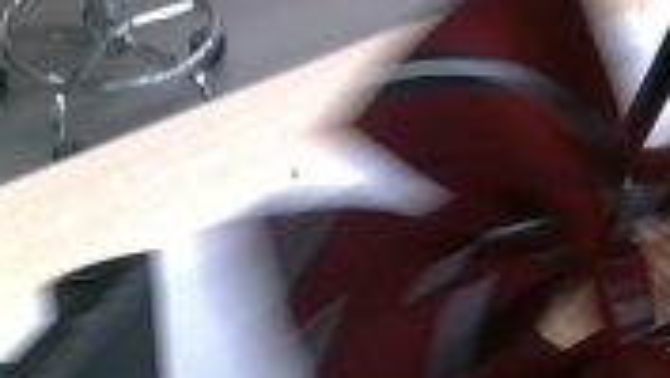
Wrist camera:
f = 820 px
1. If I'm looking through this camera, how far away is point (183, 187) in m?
approximately 0.297 metres
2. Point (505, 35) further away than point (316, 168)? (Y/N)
N
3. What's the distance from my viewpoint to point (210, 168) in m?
approximately 0.304 metres
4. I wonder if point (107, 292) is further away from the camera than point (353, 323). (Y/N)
N
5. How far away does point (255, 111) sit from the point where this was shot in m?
approximately 0.335 metres
